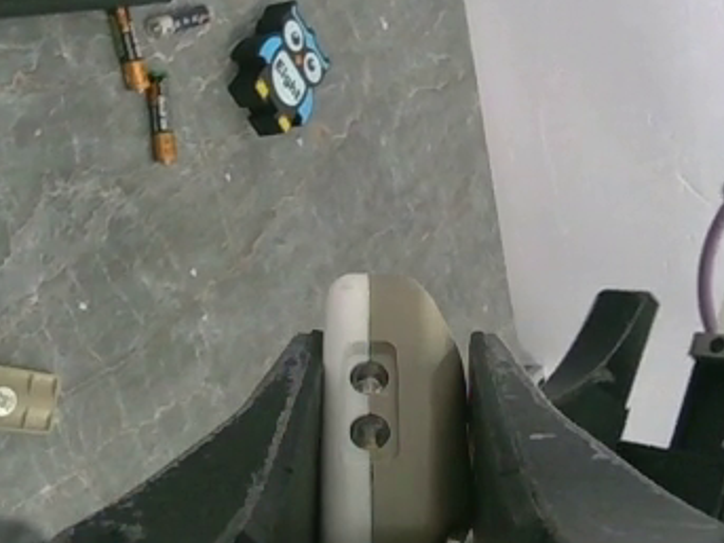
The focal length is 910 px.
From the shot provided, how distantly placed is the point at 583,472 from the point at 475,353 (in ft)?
0.150

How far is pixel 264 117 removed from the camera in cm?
49.8

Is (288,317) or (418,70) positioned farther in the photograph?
(418,70)

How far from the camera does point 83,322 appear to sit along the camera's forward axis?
40.1cm

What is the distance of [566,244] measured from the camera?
2.688 ft

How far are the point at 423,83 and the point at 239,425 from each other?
1.984ft

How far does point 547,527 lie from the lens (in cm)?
7.4

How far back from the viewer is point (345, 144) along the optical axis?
0.587m

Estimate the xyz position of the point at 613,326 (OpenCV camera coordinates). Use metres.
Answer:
(0.084, 0.018, 0.303)

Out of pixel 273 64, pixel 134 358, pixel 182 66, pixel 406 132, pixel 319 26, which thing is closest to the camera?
pixel 134 358

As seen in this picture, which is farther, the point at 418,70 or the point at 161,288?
the point at 418,70

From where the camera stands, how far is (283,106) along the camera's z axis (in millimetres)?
501

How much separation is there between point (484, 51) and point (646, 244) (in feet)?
0.720

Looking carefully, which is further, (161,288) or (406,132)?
(406,132)

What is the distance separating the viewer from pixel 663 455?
28.0 centimetres

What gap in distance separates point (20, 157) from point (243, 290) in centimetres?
15.1

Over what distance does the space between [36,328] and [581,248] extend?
54.8 centimetres

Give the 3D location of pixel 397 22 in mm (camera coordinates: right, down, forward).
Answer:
(27, -180, 654)

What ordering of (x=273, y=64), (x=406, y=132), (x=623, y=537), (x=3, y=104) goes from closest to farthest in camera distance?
(x=623, y=537) < (x=3, y=104) < (x=273, y=64) < (x=406, y=132)

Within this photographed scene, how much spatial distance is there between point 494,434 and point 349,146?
502mm

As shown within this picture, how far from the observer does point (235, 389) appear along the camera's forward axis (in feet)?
1.597

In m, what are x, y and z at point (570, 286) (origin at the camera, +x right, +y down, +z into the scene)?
(0.192, 0.013, 0.827)

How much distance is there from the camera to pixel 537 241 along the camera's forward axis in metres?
0.818
